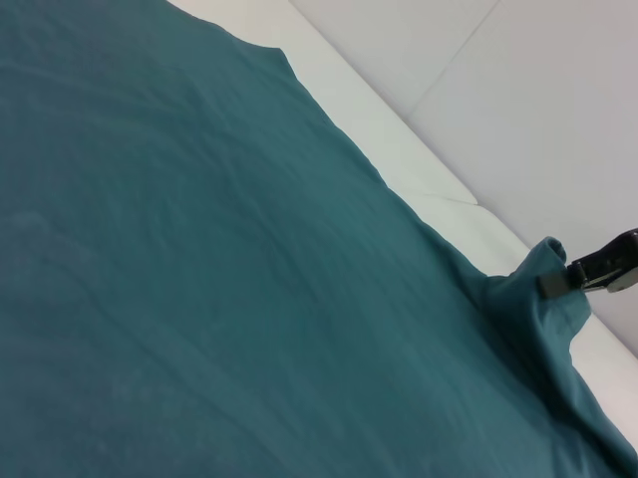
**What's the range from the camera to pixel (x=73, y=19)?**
0.48 metres

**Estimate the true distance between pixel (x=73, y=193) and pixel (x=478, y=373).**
0.31 metres

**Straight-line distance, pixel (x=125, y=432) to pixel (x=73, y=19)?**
0.37 metres

